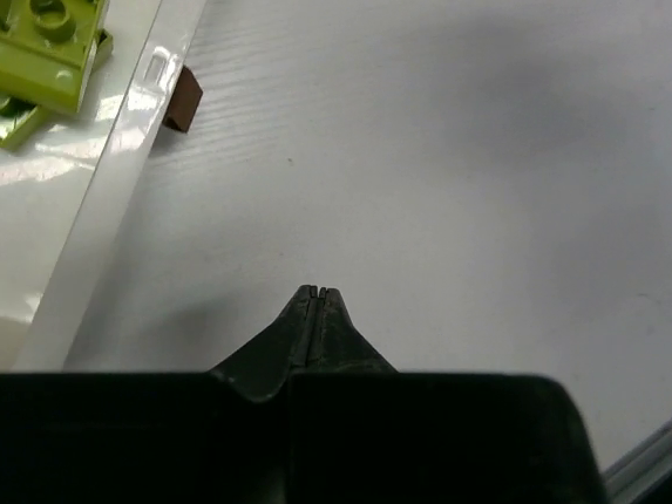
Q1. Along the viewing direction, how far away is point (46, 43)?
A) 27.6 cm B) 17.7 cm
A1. B

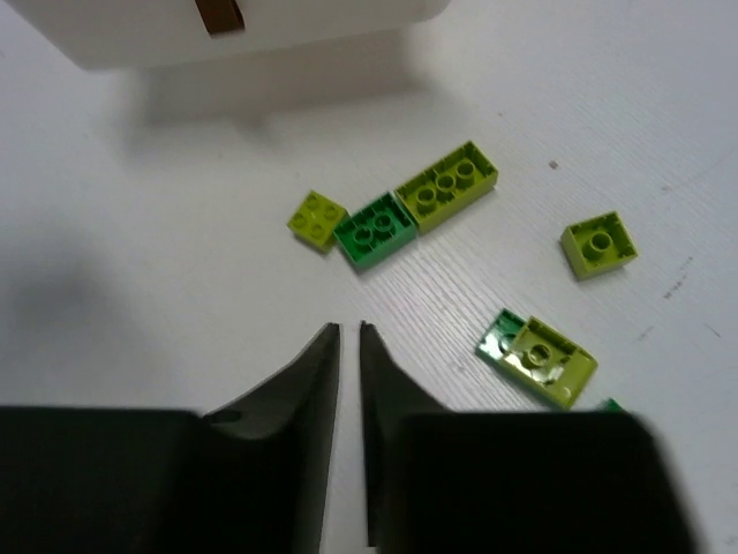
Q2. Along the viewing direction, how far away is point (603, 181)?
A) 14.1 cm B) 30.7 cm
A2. B

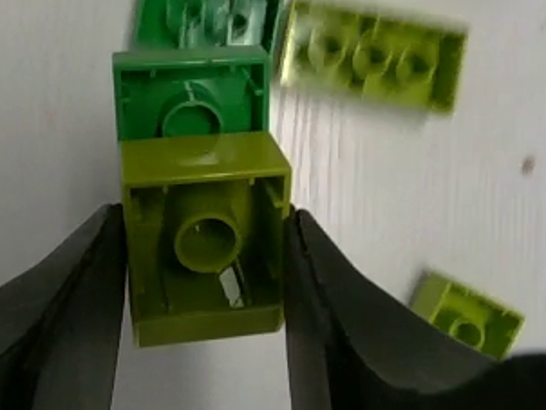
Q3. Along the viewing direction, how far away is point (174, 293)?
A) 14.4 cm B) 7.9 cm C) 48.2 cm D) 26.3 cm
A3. A

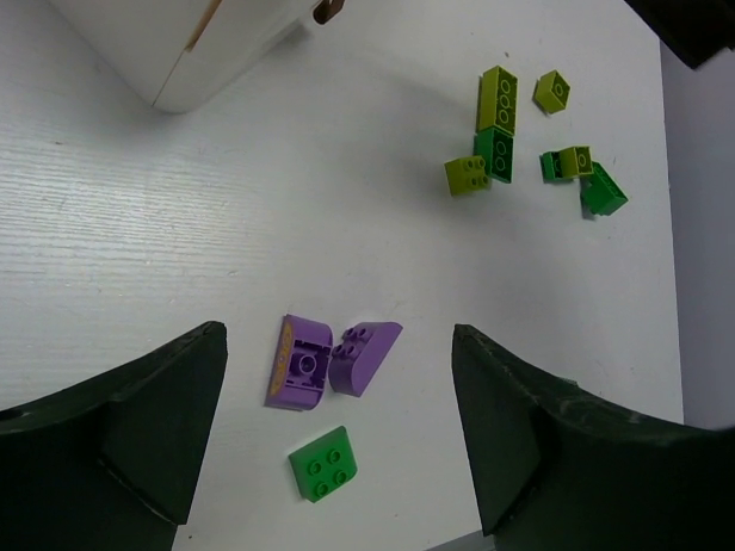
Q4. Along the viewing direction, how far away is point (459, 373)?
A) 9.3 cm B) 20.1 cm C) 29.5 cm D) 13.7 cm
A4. D

